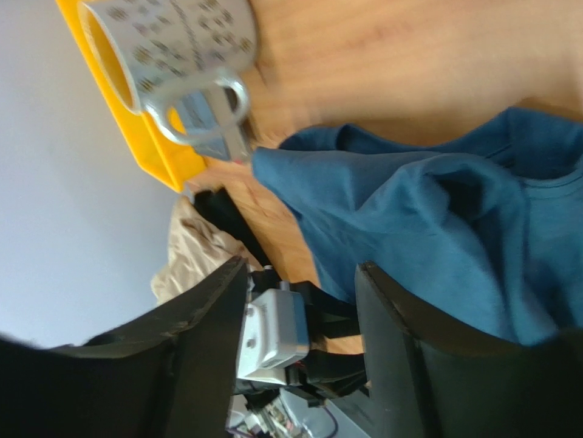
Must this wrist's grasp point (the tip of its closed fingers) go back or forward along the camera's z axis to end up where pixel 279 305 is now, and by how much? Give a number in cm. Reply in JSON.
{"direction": "forward", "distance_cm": 9.6}

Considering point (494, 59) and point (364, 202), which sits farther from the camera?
point (364, 202)

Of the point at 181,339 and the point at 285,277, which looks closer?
the point at 181,339

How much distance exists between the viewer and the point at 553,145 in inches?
7.12

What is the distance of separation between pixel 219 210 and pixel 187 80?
0.348 metres

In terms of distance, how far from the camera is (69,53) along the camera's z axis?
72.1cm

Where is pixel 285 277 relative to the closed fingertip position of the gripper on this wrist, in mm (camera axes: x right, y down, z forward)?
(-13, 73, 460)

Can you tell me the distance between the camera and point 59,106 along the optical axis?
733 mm

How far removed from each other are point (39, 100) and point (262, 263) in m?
0.508

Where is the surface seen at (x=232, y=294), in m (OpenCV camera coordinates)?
(-0.018, 0.023, 0.122)

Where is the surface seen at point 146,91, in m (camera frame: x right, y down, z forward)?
(-0.108, -0.095, 0.295)

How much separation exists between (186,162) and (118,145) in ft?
0.864

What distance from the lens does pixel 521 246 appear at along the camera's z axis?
0.205 meters

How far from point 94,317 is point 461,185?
0.867 m

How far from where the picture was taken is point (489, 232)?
0.711 feet

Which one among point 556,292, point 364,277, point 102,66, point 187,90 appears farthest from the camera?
point 102,66

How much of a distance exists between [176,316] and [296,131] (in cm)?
27.7

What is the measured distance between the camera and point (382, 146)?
278 mm

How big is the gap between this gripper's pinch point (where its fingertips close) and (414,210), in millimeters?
99

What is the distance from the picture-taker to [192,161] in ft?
2.081

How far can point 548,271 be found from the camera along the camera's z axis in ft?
0.691

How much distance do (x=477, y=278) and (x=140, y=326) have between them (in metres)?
0.195

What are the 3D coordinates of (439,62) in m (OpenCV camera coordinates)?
(0.082, -0.086, 0.213)

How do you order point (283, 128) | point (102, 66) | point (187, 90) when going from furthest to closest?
1. point (283, 128)
2. point (102, 66)
3. point (187, 90)

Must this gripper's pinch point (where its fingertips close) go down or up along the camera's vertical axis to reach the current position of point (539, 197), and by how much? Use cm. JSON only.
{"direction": "up", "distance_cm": 2.7}

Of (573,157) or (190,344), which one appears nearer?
(190,344)

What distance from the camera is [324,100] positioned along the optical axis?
0.313 metres
